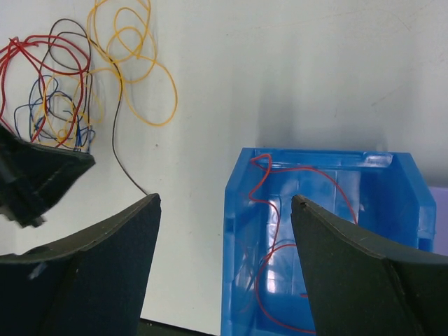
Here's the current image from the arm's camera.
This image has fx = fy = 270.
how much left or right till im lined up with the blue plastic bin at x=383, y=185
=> Right by 157mm.
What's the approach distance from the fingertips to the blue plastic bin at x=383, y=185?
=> 78mm.
